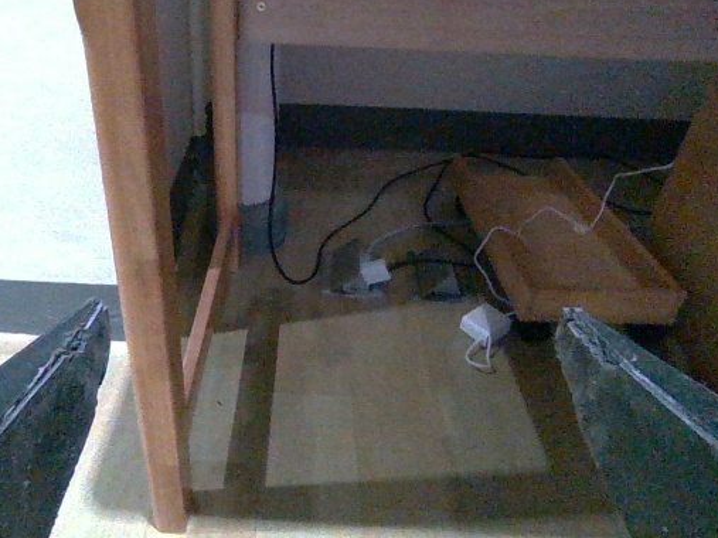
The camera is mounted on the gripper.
Exercise: find the lateral displacement from the fingertips to the desk leg at [135, 211].
A) left 11.3cm
B) right 11.3cm
A) left 11.3cm
What is the remaining forward travel for the fingers to reach the desk leg at [135, 211]?
A) 101.0cm
B) 195.4cm
C) 52.2cm
D) 27.0cm
D) 27.0cm
